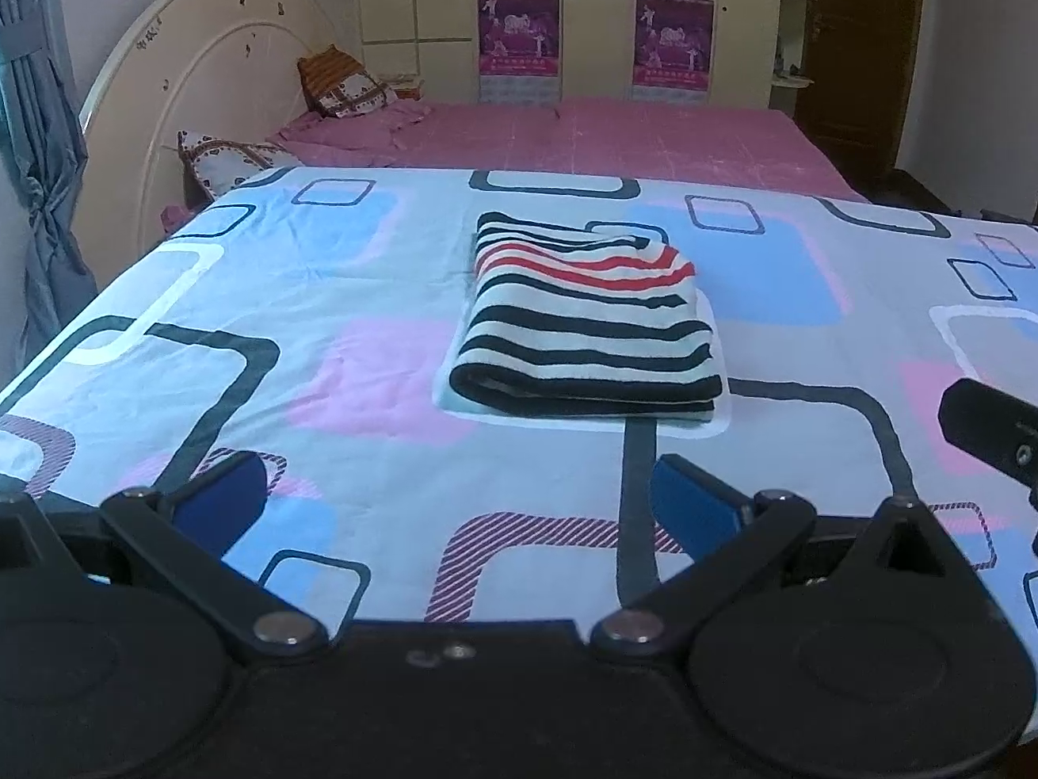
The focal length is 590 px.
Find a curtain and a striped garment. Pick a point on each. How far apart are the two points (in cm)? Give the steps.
Curtain: pixel (24, 19), depth ~ 71.2 cm
Striped garment: pixel (585, 326), depth ~ 46.7 cm
Offset across the image ~ 100.3 cm
Depth offset = 71.2 - 46.7 = 24.5 cm
Total distance = sqrt(offset across the image**2 + depth offset**2) = sqrt(100.3**2 + 24.5**2) = 103.2 cm
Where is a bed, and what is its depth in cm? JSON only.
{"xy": [78, 399], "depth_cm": 44.1}
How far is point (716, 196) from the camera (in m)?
0.796
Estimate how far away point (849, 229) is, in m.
0.704
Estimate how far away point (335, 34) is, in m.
2.197
